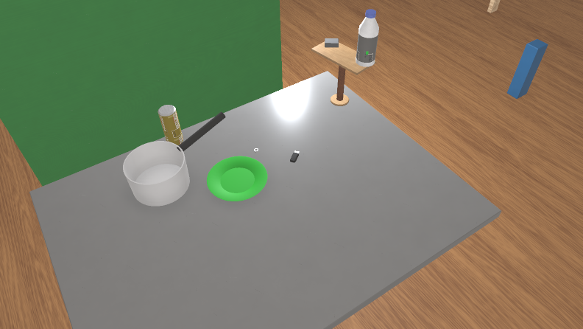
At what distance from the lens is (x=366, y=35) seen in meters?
1.324

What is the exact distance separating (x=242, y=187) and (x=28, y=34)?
0.822 metres

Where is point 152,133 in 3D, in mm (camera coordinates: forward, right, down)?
(1879, -582, -131)

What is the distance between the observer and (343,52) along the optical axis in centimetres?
146.0

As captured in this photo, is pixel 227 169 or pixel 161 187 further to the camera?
pixel 227 169

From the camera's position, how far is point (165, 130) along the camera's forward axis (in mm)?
1387

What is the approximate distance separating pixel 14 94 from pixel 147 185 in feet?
2.148

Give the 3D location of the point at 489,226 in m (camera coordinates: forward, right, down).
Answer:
(2.156, 0.945, 0.296)

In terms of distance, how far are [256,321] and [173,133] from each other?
2.122 feet

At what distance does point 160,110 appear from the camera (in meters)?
1.355

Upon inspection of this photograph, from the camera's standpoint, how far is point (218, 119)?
1348mm

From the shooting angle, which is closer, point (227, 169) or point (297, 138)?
point (227, 169)

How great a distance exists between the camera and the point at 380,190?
129.9 centimetres

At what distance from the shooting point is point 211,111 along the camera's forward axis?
6.517 ft

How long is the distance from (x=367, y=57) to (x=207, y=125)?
52.7cm

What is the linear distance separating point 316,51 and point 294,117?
230 millimetres

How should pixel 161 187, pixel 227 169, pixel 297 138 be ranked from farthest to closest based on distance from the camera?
pixel 297 138, pixel 227 169, pixel 161 187

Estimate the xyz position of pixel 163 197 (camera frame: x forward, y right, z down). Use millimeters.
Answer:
(1251, -354, 91)

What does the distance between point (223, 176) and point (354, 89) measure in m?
1.765

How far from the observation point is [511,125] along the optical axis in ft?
8.704

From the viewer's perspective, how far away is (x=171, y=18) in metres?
1.617

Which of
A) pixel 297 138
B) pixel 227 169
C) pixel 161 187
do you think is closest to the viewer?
pixel 161 187
